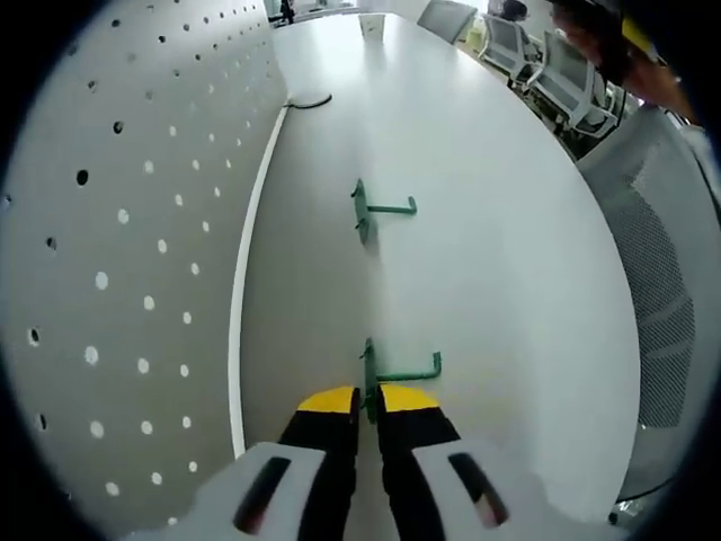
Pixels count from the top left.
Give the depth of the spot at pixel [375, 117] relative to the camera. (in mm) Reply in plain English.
In camera coordinates, the spot at pixel [375, 117] has a depth of 211 mm.
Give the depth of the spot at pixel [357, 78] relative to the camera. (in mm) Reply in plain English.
In camera coordinates, the spot at pixel [357, 78] has a depth of 261 mm.
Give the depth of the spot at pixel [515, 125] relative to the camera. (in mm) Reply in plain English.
In camera coordinates, the spot at pixel [515, 125] has a depth of 208 mm.
